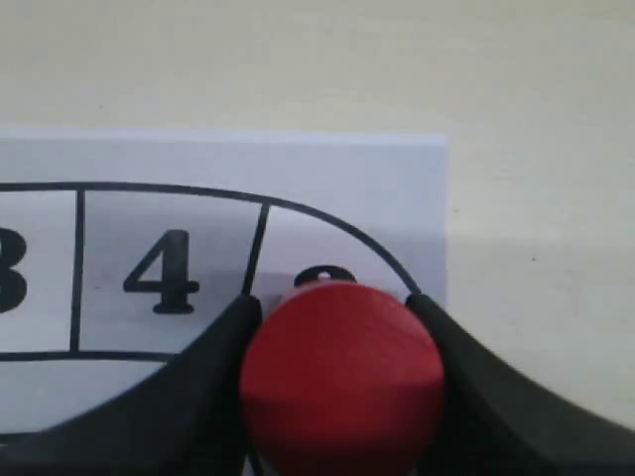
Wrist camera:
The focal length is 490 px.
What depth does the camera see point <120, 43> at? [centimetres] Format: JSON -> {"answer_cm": 13.8}
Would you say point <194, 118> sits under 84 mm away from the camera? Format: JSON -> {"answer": false}
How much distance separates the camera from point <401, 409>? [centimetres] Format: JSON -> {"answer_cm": 8.5}
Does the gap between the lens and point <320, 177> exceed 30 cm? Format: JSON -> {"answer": false}
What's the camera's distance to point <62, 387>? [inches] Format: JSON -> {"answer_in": 5.0}
